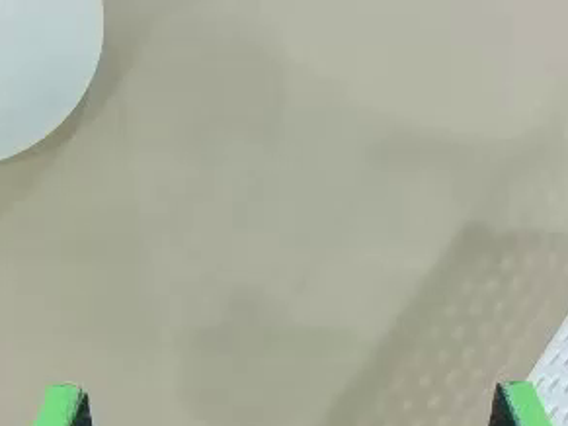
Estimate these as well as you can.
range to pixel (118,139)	26 centimetres
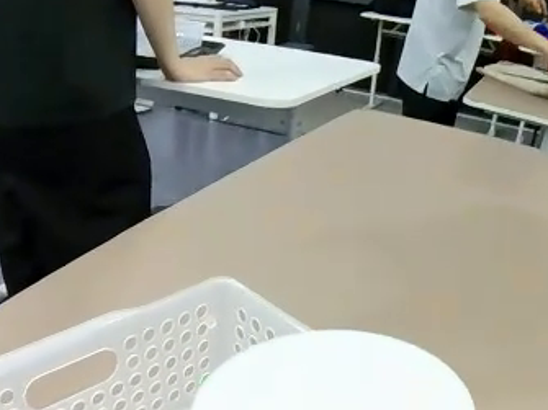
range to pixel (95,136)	103 centimetres
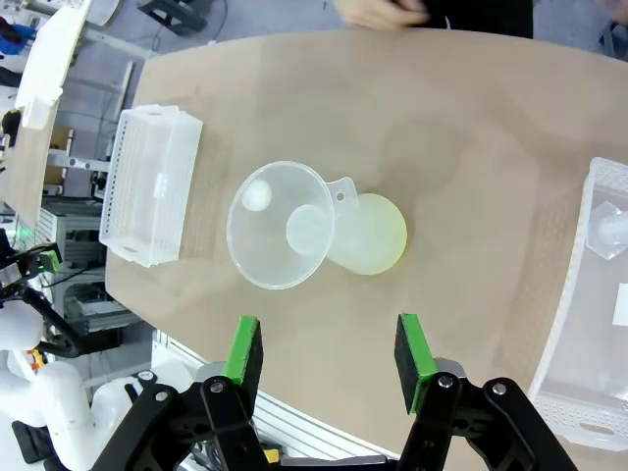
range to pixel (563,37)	101 centimetres
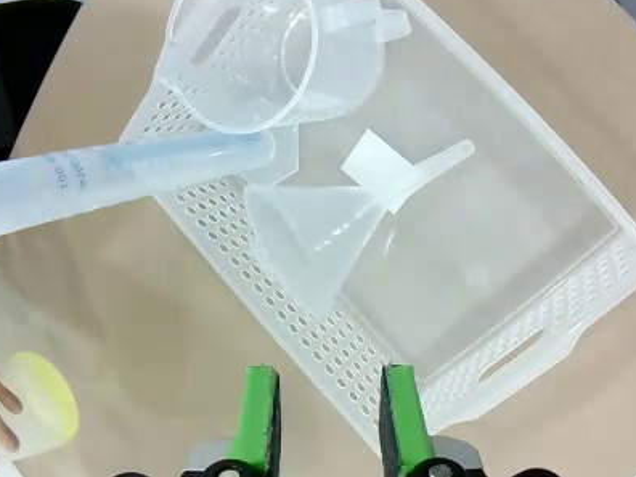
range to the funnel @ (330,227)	42 centimetres
